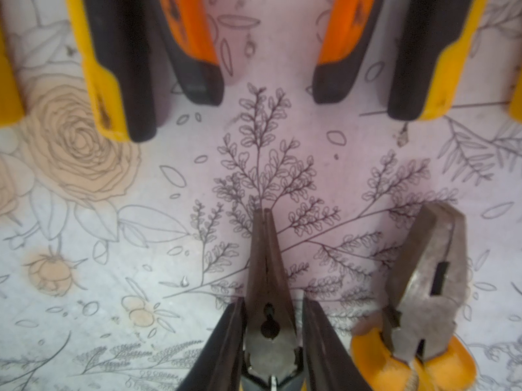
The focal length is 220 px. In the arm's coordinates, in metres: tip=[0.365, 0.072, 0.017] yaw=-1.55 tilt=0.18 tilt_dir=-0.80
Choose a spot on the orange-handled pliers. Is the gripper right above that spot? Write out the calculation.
Orange-handled pliers: pixel (409, 356)
Going straight down, the gripper lands at: (271, 317)
Offset right in the image ≈ 0.053 m
Offset up in the image ≈ -0.007 m
Image right, in the arm's axes = (cos(yaw), sin(yaw)) = (cos(-1.55), sin(-1.55)) = (0.021, -1.000)
Image up, in the arm's axes = (-sin(yaw), cos(yaw)) = (1.000, 0.021)
Move = offset right × image right + offset up × image up = 0.053 × (0.021, -1.000) + (-0.007) × (1.000, 0.021) = (-0.006, -0.053) m
Target = tip + move = (0.365, 0.072) + (-0.006, -0.053) = (0.359, 0.019) m
Distance to move = √((-0.006)² + (-0.053)²) = 0.053 m
Lined up (within 0.02 m)? 0.053 ≥ 0.02, so no
